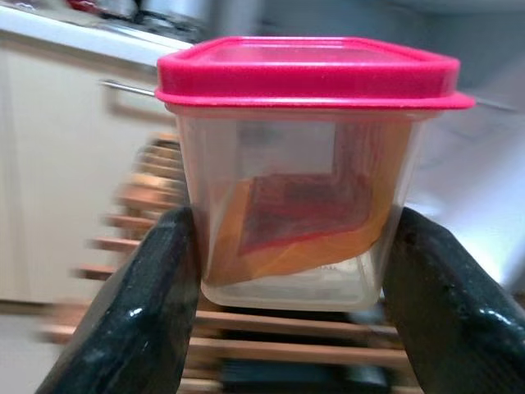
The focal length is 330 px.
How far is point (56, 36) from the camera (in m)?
0.586
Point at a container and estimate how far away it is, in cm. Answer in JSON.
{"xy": [323, 119], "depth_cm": 6.8}
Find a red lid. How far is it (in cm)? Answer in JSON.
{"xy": [230, 71], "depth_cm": 6.1}
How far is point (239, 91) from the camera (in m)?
0.063
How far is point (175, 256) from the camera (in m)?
0.070
